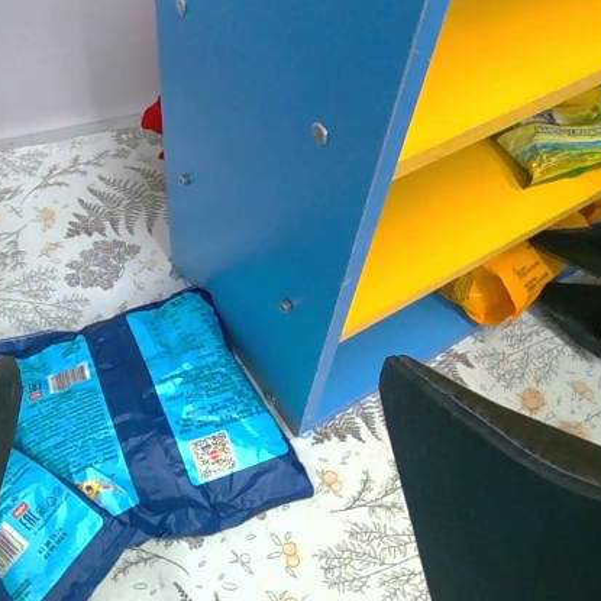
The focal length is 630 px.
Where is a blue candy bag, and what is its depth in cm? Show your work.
Location: (148, 425)
Endpoints: (36, 460), (253, 386)
Size in pixels = √((253 - 36)² + (460 - 386)²) = 229 px
True size ≈ 16.2 cm
Depth = focal length · true size / size in pixels = 630 · 16.2 / 229 = 44.6 cm
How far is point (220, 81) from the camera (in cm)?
34.4
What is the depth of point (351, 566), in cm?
42.2
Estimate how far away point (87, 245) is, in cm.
59.1
